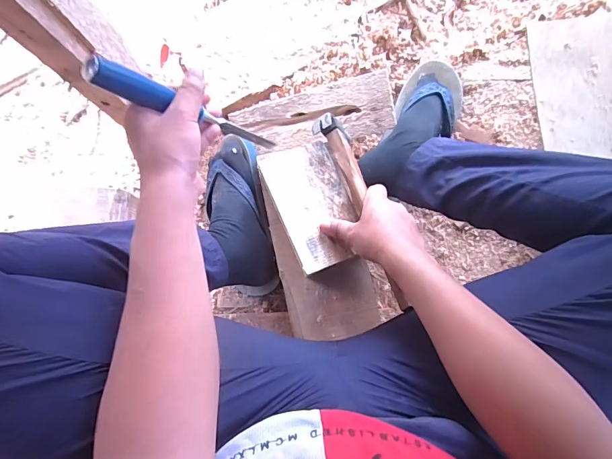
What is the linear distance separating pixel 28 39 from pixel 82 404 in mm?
379

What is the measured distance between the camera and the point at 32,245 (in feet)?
1.098

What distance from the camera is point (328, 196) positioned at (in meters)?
0.502

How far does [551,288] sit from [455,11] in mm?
524

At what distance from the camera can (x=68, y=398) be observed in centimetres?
28.4

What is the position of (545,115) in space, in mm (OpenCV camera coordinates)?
(342, -162, 550)

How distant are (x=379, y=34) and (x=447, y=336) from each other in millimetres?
501

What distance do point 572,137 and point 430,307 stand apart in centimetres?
39.7

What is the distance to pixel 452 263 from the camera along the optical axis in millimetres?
625

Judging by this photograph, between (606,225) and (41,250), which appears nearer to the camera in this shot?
(41,250)

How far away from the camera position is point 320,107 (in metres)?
0.583

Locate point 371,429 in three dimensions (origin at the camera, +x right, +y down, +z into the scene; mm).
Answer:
(49, 151, 291)

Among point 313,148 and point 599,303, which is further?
point 313,148

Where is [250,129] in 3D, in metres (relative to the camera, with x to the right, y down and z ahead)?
(-0.086, -0.154, 0.595)

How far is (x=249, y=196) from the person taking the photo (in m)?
0.553

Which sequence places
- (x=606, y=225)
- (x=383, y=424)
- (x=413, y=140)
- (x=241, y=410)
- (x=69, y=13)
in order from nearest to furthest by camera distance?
(x=383, y=424) → (x=241, y=410) → (x=606, y=225) → (x=69, y=13) → (x=413, y=140)

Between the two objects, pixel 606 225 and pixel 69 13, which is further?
pixel 69 13

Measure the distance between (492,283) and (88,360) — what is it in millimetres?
373

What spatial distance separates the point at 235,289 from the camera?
0.604m

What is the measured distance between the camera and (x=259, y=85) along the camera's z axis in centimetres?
59.7

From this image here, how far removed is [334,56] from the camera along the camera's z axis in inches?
24.04

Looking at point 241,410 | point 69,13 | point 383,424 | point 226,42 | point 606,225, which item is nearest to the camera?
point 383,424

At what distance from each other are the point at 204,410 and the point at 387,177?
14.96 inches
